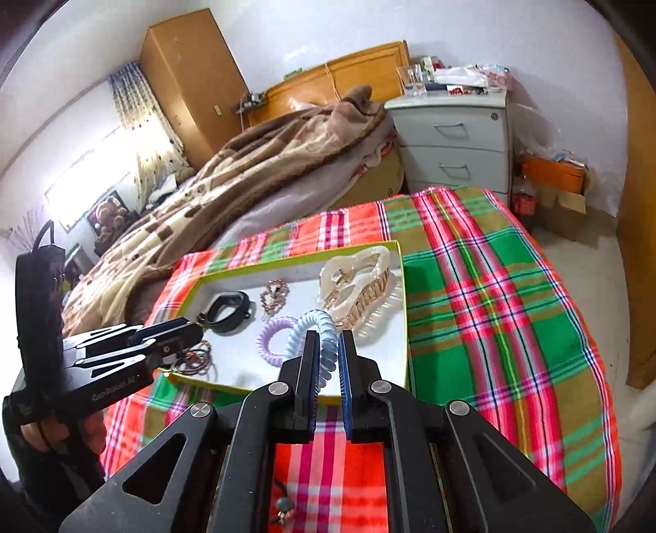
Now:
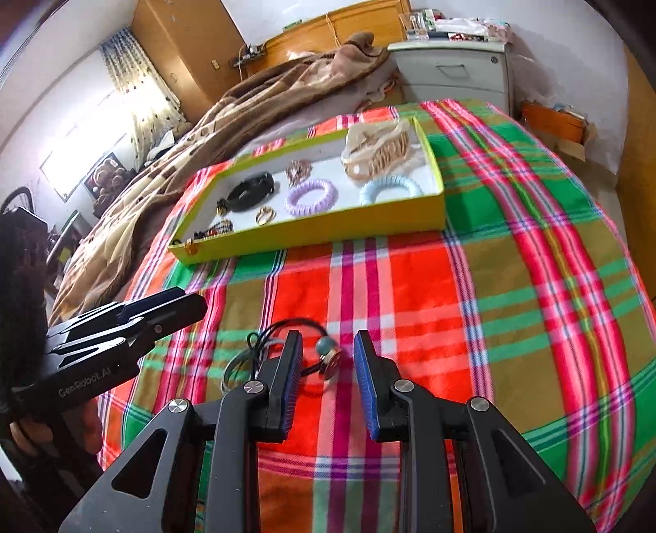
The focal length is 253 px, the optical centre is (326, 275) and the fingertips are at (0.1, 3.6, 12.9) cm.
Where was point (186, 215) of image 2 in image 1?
[171, 315]
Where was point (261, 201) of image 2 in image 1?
[237, 327]
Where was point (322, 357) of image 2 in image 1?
[281, 515]
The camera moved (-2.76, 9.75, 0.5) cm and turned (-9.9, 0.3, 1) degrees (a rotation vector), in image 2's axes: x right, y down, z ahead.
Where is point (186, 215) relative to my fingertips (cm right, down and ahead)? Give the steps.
In image 1: (171, 315)
Lens distortion: too large to triangulate
Estimated depth ≈ 27.7 cm
Right of the camera ≈ -17.5 cm
Down from the camera ≈ -7.5 cm
Offset = (right, down, depth) - fingertips = (-17.5, -7.5, 27.7) - (0.1, 3.6, 12.9) = (-17.6, -11.1, 14.8) cm
Between the fingers? no
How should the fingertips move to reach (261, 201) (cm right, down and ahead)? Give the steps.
In image 1: (237, 327)
Lens distortion: too large to triangulate
Estimated depth ≈ 27.8 cm
Right of the camera ≈ -7.5 cm
Down from the camera ≈ -8.6 cm
Offset = (right, down, depth) - fingertips = (-7.5, -8.6, 27.8) - (0.1, 3.6, 12.9) = (-7.6, -12.2, 14.9) cm
Between the fingers? no
